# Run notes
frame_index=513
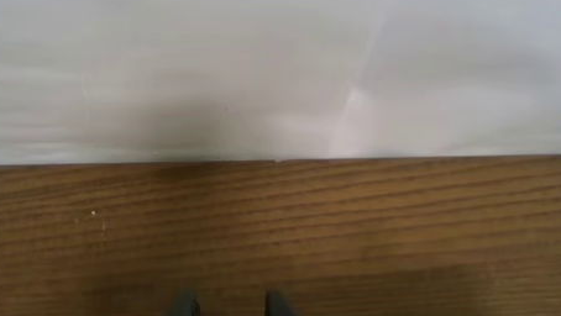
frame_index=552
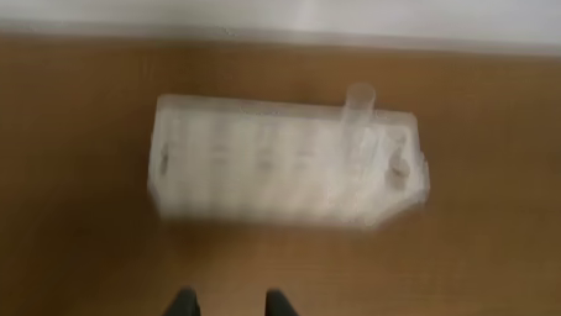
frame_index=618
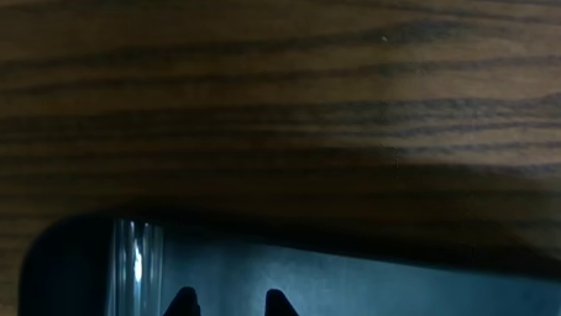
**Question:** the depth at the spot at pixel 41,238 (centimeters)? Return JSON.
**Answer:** {"value_cm": 14}

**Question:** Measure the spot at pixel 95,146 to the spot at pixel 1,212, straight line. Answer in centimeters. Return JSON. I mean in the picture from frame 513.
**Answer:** {"value_cm": 7}

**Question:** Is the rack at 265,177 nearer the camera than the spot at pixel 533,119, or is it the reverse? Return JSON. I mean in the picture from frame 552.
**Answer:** {"value": "rack at 265,177"}

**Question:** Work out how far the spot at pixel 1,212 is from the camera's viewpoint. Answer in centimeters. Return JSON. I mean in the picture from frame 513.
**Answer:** {"value_cm": 22}

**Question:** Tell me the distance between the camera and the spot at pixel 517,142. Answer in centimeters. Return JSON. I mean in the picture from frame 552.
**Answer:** {"value_cm": 41}

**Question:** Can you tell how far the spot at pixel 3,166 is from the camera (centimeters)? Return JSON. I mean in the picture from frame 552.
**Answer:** {"value_cm": 31}

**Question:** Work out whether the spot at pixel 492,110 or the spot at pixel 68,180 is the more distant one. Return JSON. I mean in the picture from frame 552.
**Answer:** {"value": "spot at pixel 492,110"}

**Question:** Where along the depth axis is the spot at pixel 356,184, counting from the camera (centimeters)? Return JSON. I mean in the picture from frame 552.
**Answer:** {"value_cm": 27}

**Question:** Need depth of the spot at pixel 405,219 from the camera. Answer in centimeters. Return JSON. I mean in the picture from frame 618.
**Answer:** {"value_cm": 15}

